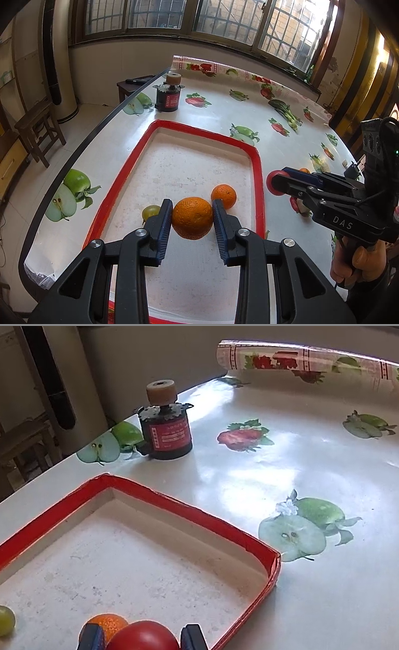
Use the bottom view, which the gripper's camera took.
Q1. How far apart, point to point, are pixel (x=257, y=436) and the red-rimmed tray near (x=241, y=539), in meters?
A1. 0.212

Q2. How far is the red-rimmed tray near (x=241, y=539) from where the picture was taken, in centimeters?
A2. 23.5

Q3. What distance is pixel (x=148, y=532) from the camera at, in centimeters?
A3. 28.2

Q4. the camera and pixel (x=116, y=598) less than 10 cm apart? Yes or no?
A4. no

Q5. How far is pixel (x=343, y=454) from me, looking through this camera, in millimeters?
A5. 366

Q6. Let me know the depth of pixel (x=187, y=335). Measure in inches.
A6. 59.8

